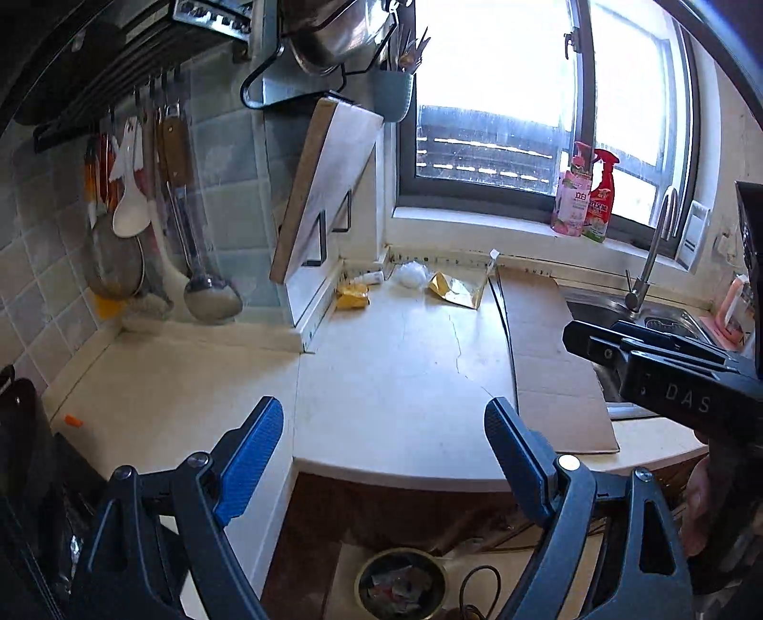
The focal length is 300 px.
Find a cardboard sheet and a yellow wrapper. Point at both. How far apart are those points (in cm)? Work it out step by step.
Cardboard sheet: at (560, 399), depth ≈ 36.4 cm
Yellow wrapper: at (351, 295), depth ≈ 54.5 cm
Offset in the image plane ≈ 35.8 cm
Depth offset = 54.5 − 36.4 = 18.1 cm
Distance = √(offset in the image plane² + depth offset²) = √(35.8² + 18.1²) = 40.1 cm
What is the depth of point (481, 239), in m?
0.68
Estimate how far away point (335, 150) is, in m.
0.29
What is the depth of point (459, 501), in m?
0.36
